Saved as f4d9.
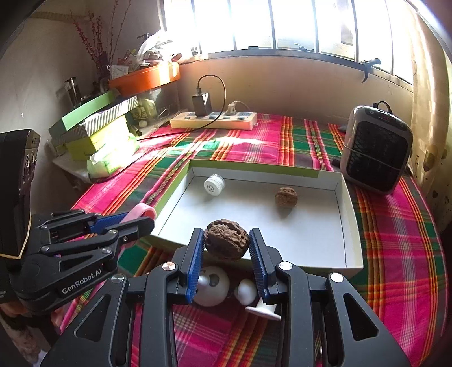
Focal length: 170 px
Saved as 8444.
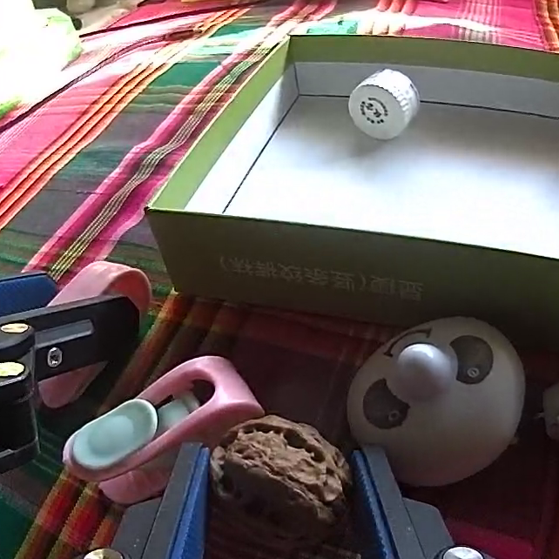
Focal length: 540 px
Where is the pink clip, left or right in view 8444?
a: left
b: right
a
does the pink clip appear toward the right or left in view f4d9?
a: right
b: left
b
